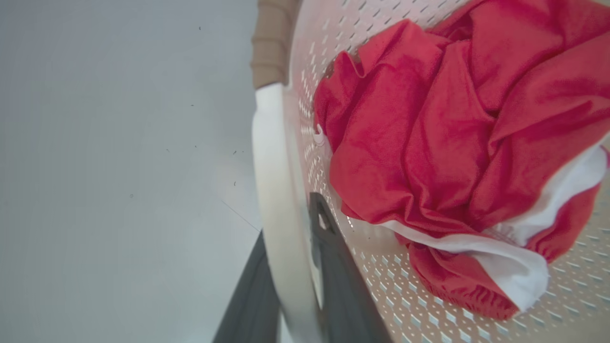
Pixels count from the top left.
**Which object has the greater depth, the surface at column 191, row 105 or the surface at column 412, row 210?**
the surface at column 191, row 105

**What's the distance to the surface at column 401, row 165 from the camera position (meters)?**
0.185 meters

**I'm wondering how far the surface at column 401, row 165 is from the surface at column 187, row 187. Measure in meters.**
0.200 meters

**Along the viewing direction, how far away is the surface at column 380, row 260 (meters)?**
0.214 meters

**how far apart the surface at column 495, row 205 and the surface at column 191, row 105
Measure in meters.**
0.252 meters

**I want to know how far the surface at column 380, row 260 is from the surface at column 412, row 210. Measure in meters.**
0.064 meters

